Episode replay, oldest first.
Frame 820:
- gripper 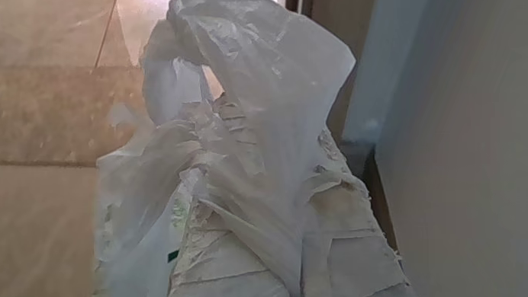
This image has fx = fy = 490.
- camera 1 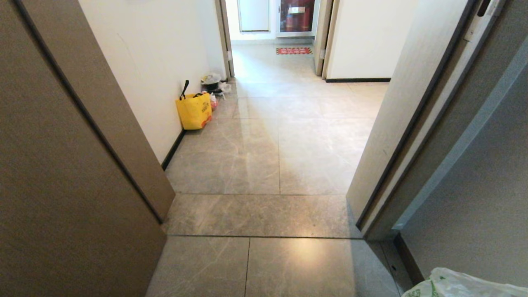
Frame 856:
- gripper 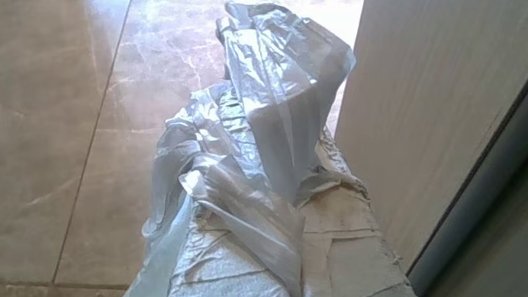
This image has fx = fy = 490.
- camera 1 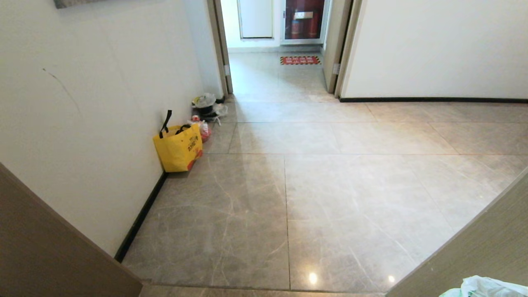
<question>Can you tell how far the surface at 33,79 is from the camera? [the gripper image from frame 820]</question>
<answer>38.8 in.</answer>
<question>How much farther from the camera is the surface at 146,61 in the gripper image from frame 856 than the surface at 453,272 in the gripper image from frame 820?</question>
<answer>19.2 in.</answer>
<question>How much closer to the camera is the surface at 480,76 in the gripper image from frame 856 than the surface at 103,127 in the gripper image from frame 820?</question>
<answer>29.6 in.</answer>
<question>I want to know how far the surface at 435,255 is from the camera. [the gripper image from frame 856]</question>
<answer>8.4 in.</answer>
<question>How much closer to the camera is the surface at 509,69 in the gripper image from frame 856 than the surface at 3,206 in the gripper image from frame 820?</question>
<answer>26.1 in.</answer>
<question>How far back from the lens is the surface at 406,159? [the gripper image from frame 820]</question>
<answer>27.1 in.</answer>
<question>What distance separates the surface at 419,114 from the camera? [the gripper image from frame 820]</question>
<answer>25.2 in.</answer>
